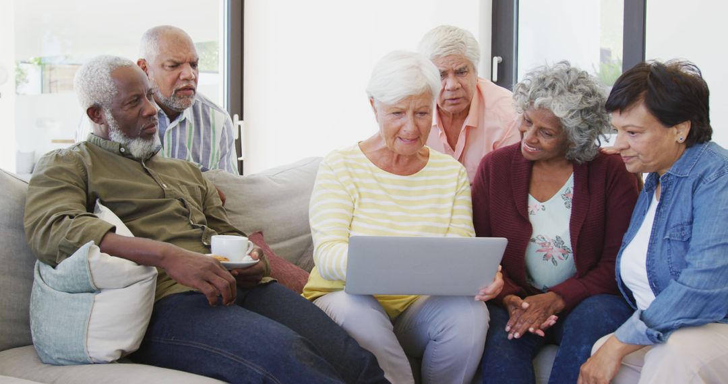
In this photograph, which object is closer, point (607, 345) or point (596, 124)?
point (607, 345)

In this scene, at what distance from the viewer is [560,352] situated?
1934mm

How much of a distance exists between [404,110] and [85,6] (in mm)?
2370

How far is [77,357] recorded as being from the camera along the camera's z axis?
1644 mm

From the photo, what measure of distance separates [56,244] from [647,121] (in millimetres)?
1512

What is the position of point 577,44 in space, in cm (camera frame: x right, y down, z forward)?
(121, -84, 402)

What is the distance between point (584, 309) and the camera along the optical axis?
1.98 metres

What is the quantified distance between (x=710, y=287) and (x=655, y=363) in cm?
23

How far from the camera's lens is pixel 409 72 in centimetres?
205

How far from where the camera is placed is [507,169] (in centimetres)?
222

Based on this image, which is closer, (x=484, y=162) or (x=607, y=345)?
(x=607, y=345)

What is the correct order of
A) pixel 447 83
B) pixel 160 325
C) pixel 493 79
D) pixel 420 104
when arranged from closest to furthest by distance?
pixel 160 325, pixel 420 104, pixel 447 83, pixel 493 79

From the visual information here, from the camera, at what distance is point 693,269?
172cm

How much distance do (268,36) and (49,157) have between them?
296cm

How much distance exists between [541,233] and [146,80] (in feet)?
4.10

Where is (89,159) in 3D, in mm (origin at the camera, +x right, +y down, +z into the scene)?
(-727, -87, 1876)

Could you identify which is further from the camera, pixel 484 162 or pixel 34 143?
pixel 34 143

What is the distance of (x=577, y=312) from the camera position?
199 cm

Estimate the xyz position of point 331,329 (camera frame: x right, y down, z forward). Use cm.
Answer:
(-8, 35, 183)

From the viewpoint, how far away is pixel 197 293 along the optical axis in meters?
1.81

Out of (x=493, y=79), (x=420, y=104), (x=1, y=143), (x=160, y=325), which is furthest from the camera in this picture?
(x=493, y=79)

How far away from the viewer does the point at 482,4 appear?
4188 mm

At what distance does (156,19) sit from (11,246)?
99.6 inches
